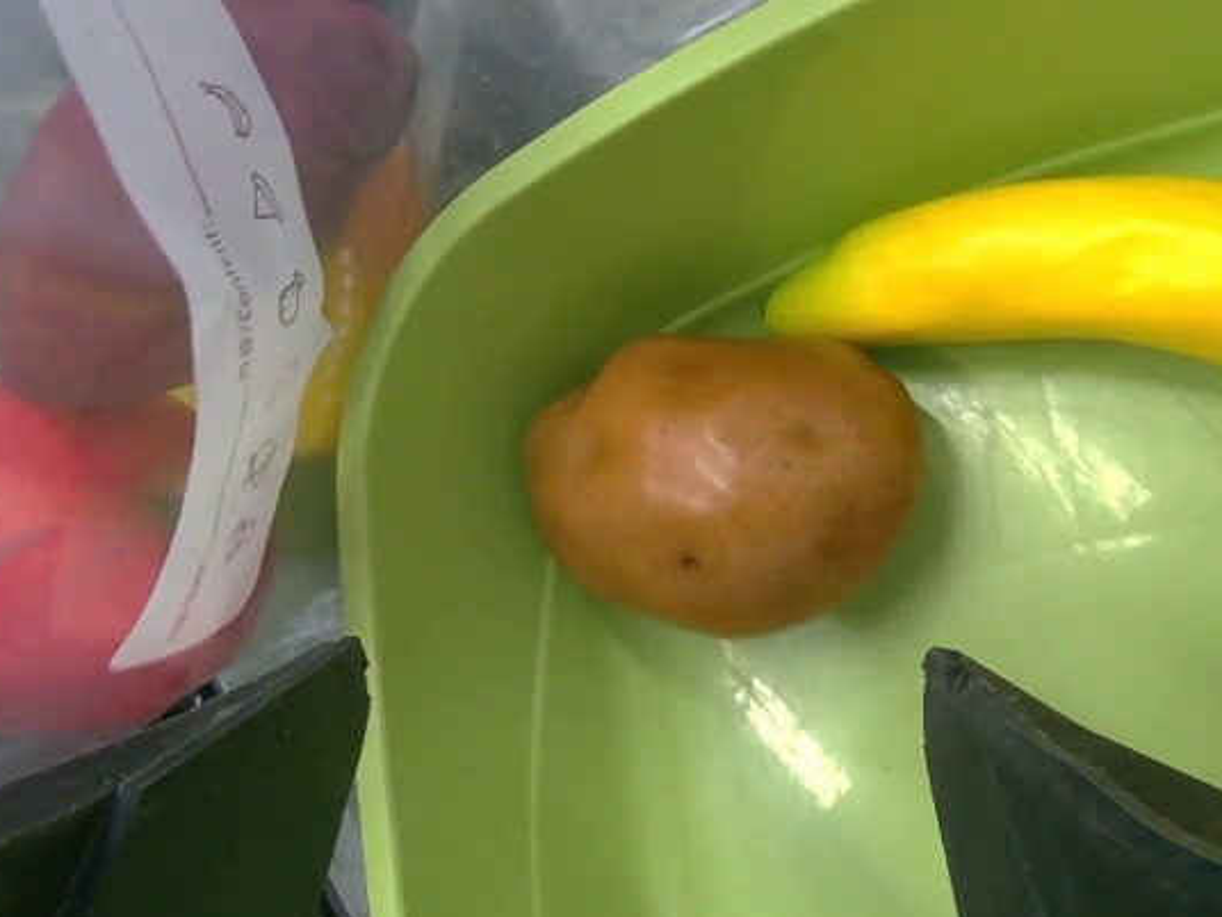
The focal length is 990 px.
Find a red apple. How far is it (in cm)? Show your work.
Pixel: (10, 523)
Edge pixels: (35, 733), (64, 415)
Span in pixels = sqrt((64 - 35)**2 + (733 - 415)**2) = 319 px
Real span ~ 6.1 cm
Depth = focal length * real span / span in pixels = 990 * 6.1 / 319 = 18.9 cm
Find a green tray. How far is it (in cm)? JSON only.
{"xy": [662, 911], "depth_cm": 25.3}
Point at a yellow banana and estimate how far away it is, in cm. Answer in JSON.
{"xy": [1218, 272], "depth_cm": 17.8}
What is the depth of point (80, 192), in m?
0.156
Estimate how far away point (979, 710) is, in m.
0.119
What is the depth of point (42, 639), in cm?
17.9
